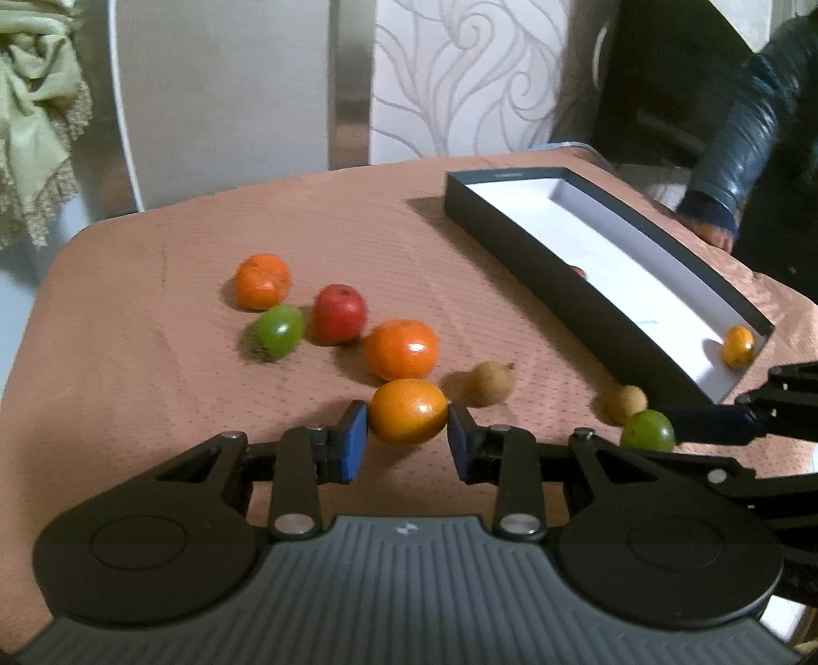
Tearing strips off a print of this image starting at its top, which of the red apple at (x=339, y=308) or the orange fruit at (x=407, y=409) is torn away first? the red apple
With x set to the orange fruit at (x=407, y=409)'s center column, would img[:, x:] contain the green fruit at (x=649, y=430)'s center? yes
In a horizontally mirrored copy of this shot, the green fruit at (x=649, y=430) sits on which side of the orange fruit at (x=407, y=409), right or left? left
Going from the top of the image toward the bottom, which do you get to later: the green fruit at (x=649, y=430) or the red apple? the green fruit
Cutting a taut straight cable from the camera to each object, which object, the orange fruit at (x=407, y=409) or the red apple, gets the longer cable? the red apple
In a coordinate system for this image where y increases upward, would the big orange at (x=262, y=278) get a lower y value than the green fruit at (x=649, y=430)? no
